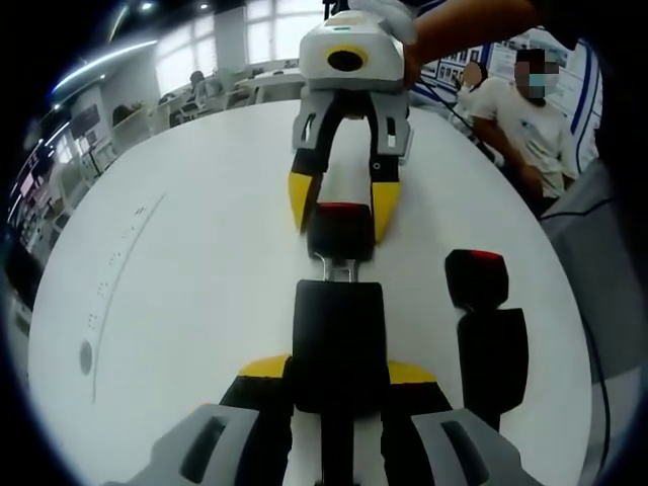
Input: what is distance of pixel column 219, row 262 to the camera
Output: About 16.8 centimeters from the camera.
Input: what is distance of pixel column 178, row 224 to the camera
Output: About 19.6 centimeters from the camera.
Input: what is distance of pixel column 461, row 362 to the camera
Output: About 12.2 centimeters from the camera.
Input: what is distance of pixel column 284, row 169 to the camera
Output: About 25.1 centimeters from the camera.
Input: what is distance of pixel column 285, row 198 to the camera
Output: About 21.7 centimeters from the camera.
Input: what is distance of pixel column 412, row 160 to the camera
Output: About 28.2 centimeters from the camera.
